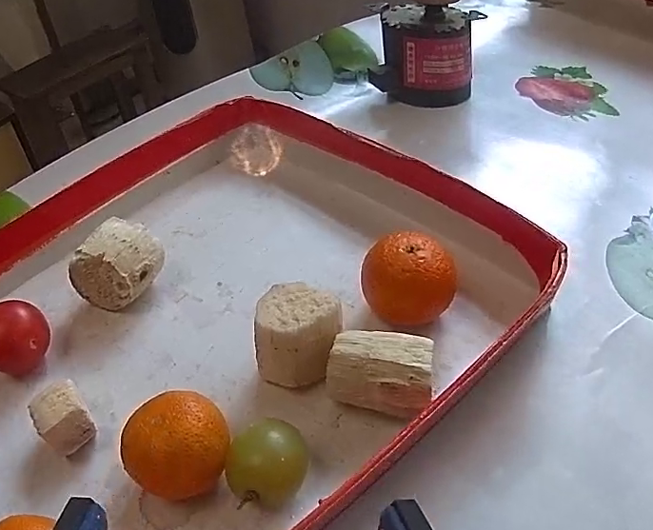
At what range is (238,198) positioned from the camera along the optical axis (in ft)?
0.98

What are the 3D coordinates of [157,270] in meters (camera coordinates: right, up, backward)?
(-0.072, -0.002, -0.246)

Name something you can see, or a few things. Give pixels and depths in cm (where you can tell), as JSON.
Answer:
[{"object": "red-rimmed tray", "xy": [472, 360]}, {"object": "fruit-print table", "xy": [652, 389], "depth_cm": 19.9}, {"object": "dark jar", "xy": [429, 61], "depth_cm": 34.6}]

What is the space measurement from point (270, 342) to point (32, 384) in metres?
0.11

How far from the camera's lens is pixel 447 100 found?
36.5cm

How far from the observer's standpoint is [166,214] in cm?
29.5

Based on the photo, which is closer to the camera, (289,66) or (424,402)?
(424,402)

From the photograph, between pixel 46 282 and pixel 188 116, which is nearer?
pixel 46 282

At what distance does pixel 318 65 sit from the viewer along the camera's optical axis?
0.39 metres

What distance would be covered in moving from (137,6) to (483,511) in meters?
2.10

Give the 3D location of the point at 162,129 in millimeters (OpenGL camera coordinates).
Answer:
(-94, 82, -333)

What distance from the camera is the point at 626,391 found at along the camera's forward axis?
0.655ft

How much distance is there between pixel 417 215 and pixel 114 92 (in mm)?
1630

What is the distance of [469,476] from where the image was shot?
181 mm

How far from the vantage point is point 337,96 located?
38.2cm

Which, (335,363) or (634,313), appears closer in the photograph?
(335,363)

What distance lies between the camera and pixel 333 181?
29.9cm

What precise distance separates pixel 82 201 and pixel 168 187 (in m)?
0.05
